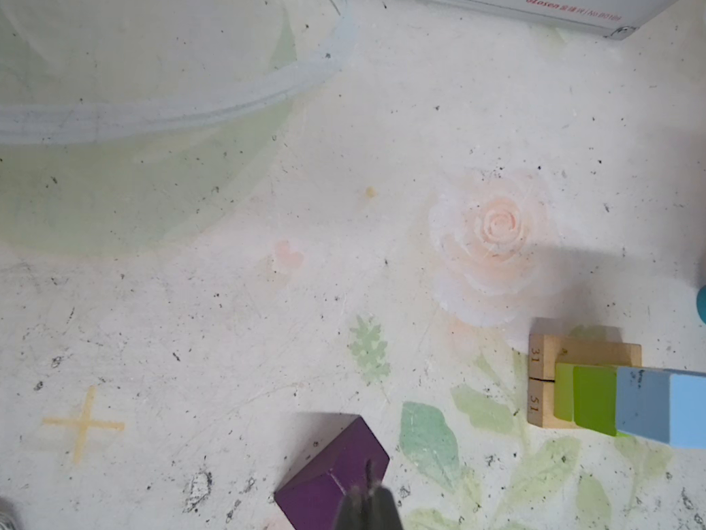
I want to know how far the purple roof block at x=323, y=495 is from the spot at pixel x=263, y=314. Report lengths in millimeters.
88
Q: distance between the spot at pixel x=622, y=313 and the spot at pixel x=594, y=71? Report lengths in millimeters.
161
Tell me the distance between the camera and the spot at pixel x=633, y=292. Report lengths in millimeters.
310
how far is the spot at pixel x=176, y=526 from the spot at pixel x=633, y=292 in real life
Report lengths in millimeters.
306
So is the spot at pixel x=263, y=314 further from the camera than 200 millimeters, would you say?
yes
